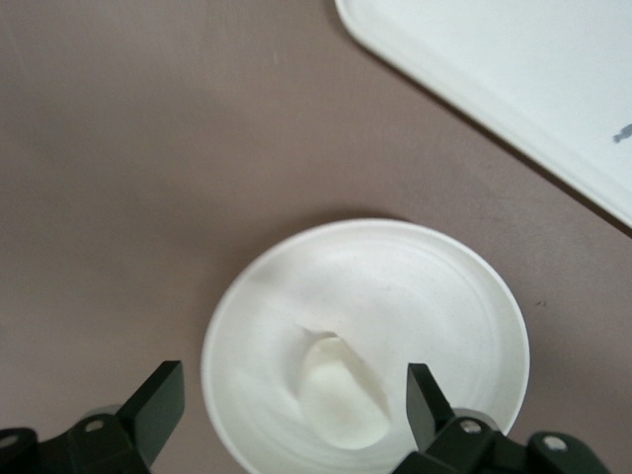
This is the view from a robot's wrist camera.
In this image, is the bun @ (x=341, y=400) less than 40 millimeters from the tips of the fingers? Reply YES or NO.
NO.
